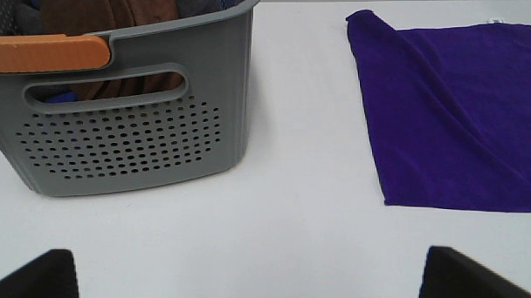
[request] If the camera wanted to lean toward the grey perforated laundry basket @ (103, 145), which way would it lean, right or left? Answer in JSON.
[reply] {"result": "left"}
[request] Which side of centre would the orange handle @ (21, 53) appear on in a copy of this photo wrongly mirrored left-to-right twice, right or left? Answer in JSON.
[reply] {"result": "left"}
